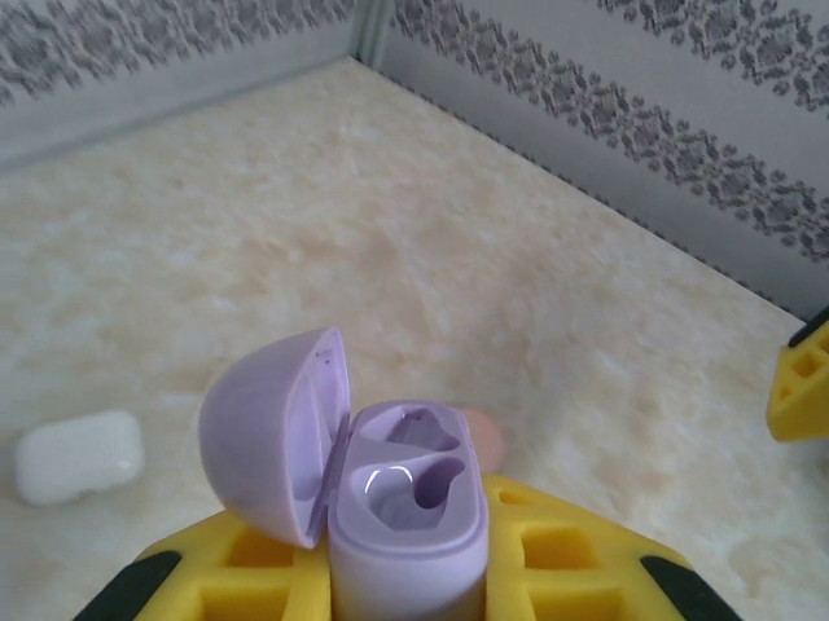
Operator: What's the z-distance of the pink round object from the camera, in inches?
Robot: 13.6
